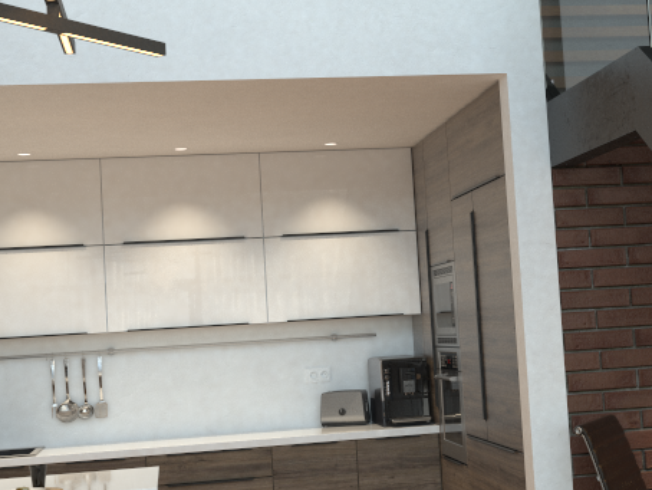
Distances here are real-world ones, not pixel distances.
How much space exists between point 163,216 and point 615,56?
323cm

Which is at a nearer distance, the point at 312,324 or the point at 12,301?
the point at 12,301

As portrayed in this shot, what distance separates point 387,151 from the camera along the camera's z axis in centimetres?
720

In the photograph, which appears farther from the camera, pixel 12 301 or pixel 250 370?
pixel 250 370

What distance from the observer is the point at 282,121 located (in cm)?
609

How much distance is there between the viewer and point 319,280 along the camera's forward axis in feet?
23.3

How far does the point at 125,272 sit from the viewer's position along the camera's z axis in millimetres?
6975

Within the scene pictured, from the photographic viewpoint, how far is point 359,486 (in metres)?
6.78

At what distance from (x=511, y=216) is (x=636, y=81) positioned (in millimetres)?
1148

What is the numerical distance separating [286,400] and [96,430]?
1065 mm

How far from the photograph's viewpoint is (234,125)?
242 inches

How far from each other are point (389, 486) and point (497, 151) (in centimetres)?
225

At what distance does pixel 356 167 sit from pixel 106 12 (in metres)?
2.46

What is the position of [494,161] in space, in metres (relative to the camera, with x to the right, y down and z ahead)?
(0.72, -0.36, 5.41)

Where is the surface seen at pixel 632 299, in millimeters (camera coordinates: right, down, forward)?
(1255, 224, 5149)

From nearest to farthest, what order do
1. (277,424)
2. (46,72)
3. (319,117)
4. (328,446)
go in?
(46,72) < (319,117) < (328,446) < (277,424)

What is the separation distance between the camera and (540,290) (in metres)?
5.11

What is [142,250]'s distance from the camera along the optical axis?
6992mm

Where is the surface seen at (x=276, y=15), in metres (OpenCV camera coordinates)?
(-0.19, -0.91, 5.06)

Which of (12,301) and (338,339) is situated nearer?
(12,301)

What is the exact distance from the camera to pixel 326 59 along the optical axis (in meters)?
5.07

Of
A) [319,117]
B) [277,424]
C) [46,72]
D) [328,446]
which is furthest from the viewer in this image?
[277,424]

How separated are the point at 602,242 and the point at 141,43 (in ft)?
9.91
